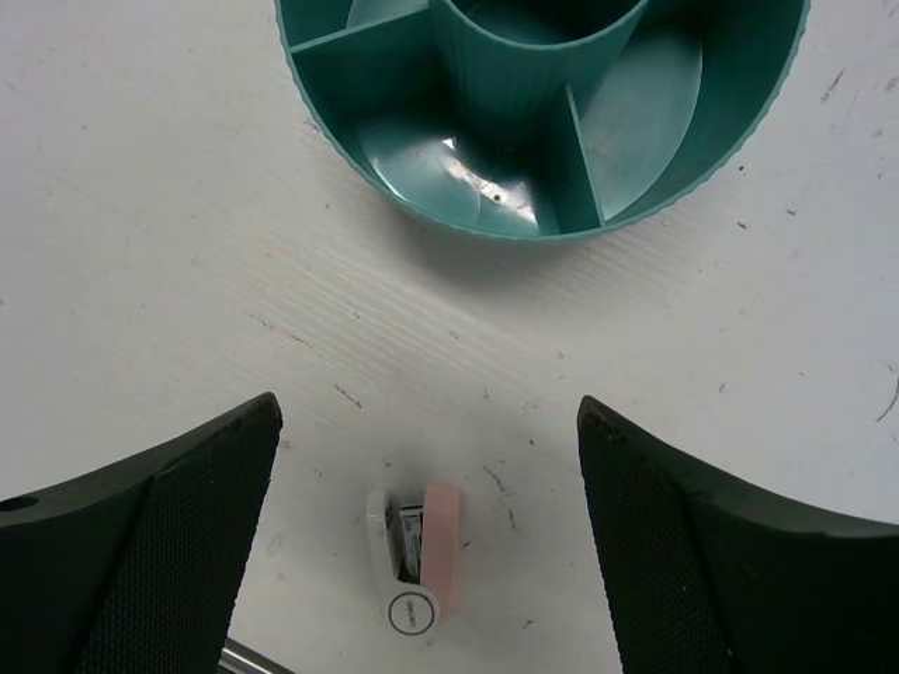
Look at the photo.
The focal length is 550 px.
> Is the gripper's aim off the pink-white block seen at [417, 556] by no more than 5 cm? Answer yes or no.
no
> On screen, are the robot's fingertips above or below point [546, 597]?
above
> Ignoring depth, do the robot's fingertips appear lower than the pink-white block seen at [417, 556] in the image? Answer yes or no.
no
